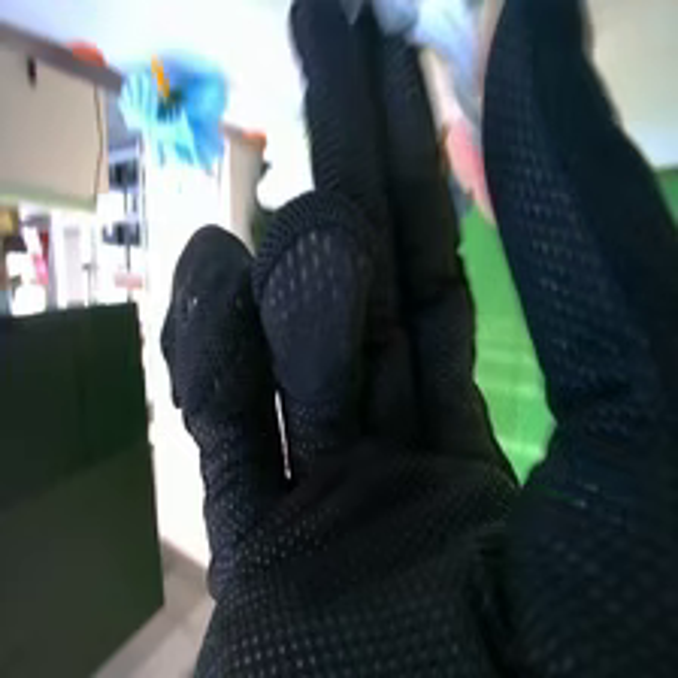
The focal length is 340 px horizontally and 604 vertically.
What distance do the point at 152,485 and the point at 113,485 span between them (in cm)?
7.7

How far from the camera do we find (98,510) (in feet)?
1.907

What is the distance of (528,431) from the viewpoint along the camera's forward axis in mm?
714

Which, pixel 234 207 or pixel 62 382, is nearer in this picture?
pixel 62 382

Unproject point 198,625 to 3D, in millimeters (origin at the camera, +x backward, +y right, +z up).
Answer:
(-3166, -1344, -1516)

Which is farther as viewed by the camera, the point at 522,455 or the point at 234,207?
the point at 234,207

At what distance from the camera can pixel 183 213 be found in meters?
3.040

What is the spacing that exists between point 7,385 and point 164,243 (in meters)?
2.983

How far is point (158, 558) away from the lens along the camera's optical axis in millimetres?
682

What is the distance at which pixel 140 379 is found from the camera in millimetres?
650

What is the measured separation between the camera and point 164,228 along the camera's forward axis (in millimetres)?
3160

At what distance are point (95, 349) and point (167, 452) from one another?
11.127ft

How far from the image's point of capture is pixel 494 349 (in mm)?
740

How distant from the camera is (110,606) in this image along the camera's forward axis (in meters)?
0.597

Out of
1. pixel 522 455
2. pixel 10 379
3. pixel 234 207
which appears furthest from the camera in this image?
pixel 234 207

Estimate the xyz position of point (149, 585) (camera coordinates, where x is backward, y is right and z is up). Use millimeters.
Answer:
(-664, -377, -275)

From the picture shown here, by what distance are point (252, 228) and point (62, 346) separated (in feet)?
8.563

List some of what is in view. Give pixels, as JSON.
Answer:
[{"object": "blue flower", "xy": [174, 113]}, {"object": "pink bloom", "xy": [467, 158]}]
